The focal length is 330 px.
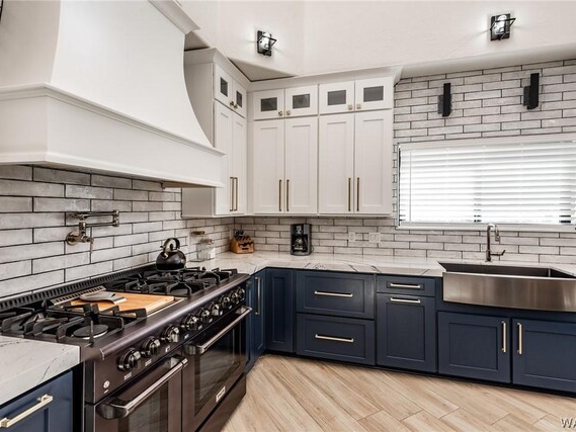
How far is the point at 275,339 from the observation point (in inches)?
116

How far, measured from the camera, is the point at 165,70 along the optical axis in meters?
1.94

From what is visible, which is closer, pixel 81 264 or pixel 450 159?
pixel 81 264

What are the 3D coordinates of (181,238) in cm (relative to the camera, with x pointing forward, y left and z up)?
(281, 90, -19)

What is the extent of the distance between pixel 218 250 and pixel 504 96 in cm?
305

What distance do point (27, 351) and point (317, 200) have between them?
8.05 ft

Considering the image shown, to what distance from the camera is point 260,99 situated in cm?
329

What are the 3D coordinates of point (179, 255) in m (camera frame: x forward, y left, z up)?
(2.31, 0.75, -0.27)

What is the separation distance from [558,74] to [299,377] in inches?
133

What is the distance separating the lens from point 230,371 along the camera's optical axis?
2.06 meters

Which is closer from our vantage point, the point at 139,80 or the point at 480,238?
the point at 139,80

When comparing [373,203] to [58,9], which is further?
[373,203]

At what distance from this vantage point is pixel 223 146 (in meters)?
2.84

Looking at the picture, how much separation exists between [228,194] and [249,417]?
170 centimetres

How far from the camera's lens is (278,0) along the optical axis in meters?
3.00

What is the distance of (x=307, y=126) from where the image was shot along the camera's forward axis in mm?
3169

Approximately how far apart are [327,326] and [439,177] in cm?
178

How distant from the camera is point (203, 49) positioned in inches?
103

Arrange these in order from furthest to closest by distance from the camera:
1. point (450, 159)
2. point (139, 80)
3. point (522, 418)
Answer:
point (450, 159)
point (522, 418)
point (139, 80)

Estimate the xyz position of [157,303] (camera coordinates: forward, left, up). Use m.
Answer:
(1.59, 0.62, -0.42)

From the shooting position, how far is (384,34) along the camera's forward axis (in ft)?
9.56

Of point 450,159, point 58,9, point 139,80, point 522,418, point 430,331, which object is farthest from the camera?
point 450,159

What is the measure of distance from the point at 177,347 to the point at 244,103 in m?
2.44
